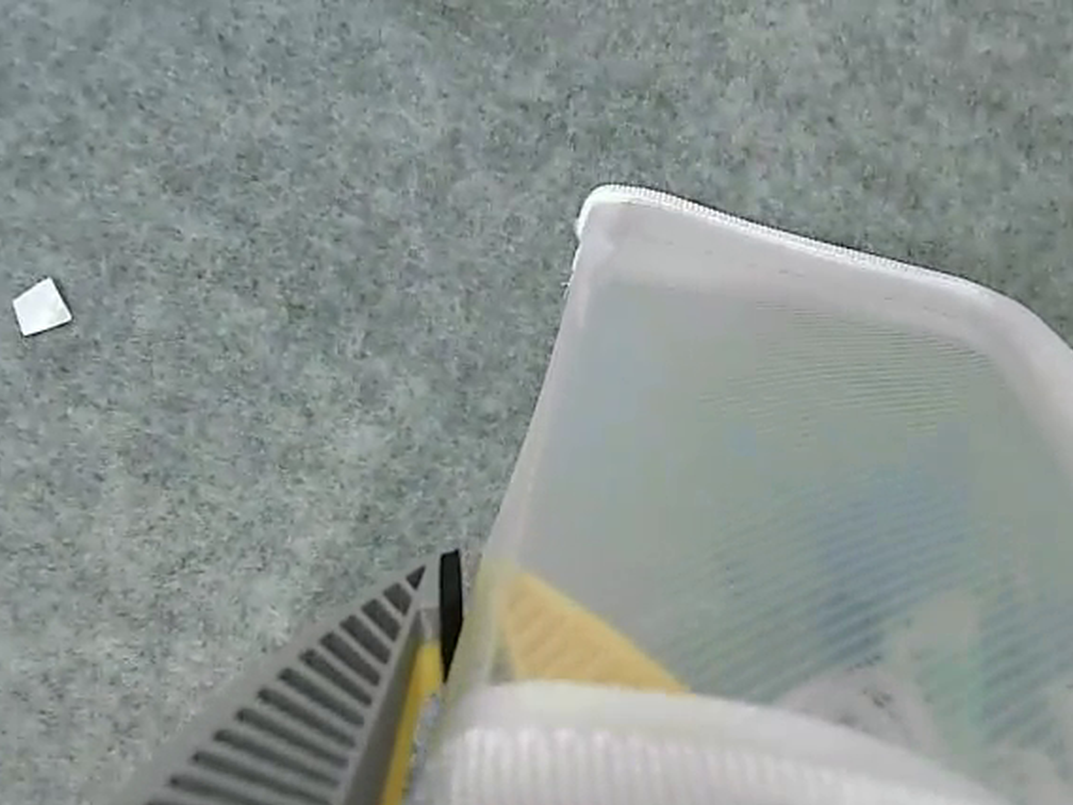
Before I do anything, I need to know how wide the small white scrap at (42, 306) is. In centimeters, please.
1.5 cm.
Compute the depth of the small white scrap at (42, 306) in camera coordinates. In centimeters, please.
23.0 cm.
